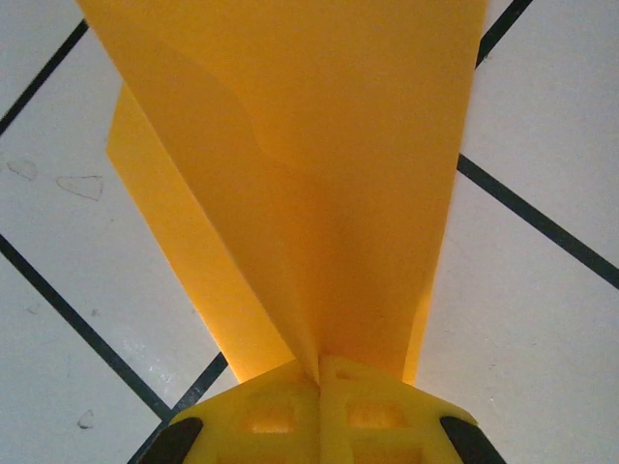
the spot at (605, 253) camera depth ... 90 mm
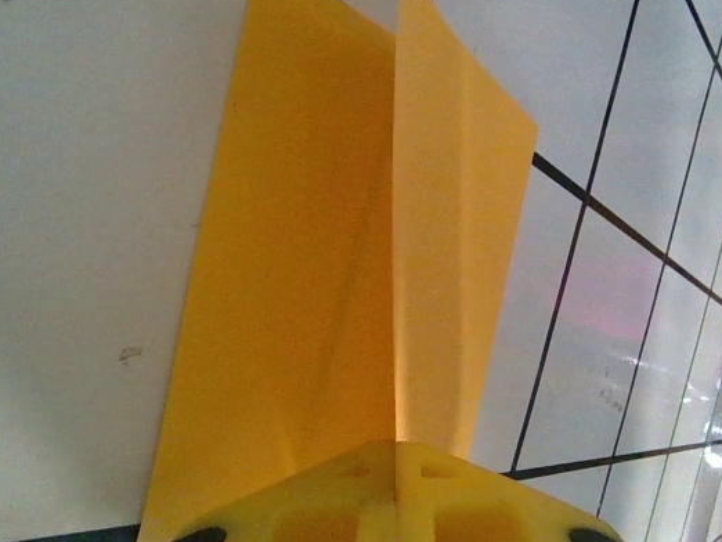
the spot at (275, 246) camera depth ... 102 mm
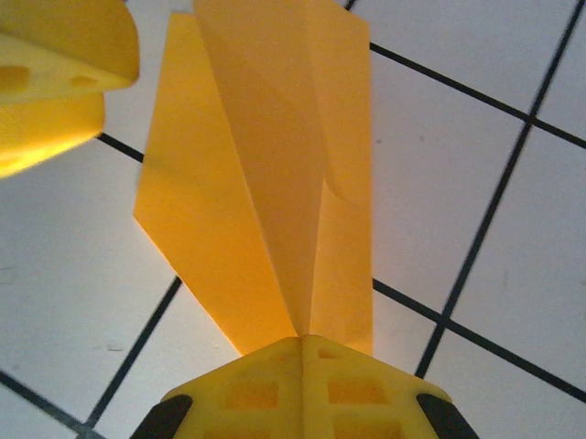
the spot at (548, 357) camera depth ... 139 mm
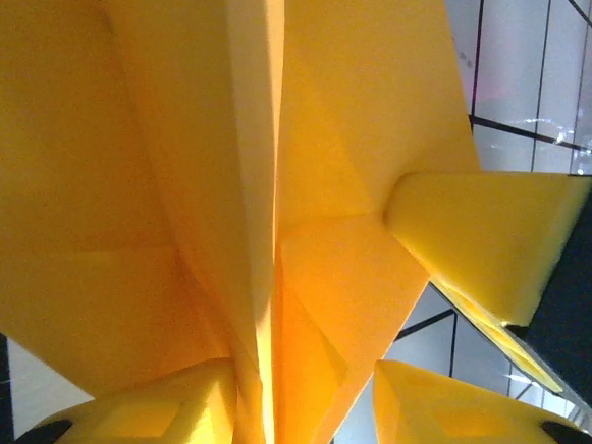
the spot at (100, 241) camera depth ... 87 mm
